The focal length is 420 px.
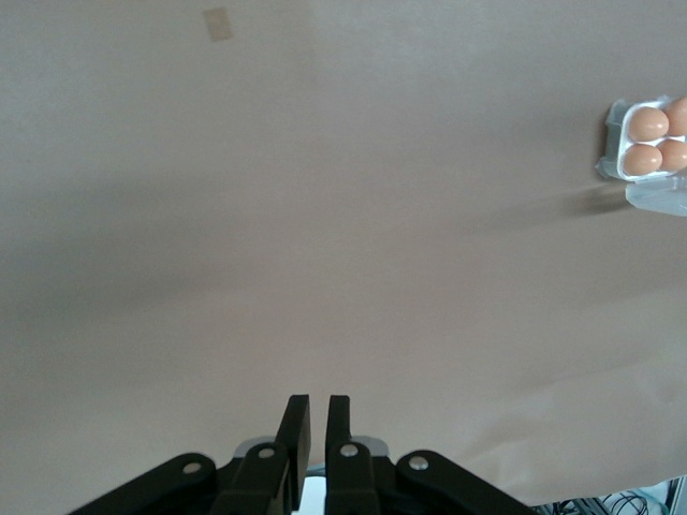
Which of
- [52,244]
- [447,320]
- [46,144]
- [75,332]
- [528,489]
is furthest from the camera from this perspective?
[528,489]

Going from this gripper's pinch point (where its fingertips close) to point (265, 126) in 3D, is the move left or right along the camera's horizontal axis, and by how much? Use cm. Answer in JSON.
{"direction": "left", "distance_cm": 8.3}

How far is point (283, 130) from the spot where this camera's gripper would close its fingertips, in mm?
388

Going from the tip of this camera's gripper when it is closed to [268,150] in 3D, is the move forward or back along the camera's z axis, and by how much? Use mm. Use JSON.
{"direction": "forward", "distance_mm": 322}

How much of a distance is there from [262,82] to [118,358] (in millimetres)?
396

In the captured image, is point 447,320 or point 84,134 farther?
point 447,320

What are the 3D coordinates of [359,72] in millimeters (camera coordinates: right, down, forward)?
(14, -217, 474)

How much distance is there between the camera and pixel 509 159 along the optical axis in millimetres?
546

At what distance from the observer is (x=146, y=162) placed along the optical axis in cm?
46.5

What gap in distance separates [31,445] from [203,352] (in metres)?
0.270

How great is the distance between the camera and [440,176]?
53.7 centimetres

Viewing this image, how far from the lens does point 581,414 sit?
750 mm

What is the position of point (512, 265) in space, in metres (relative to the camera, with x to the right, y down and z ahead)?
(0.242, 0.005, 0.606)

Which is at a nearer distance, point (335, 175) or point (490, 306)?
point (335, 175)

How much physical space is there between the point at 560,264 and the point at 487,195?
0.567ft

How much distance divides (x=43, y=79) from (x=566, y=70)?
595mm

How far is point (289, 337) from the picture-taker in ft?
1.903

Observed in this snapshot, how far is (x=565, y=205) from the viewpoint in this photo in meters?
0.587

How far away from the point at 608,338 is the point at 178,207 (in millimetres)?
697

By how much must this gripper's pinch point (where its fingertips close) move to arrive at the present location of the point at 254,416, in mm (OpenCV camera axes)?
(-127, 168, 453)

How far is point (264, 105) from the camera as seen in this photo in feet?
1.534

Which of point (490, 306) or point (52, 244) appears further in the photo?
point (490, 306)

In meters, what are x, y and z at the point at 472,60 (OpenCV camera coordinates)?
(0.150, -0.240, 0.492)

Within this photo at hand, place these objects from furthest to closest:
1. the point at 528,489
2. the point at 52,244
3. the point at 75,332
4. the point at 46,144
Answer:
the point at 528,489 > the point at 75,332 > the point at 52,244 > the point at 46,144

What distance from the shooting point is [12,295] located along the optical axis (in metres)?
0.490

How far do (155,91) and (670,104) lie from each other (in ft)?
2.018

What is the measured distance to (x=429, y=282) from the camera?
1.938ft
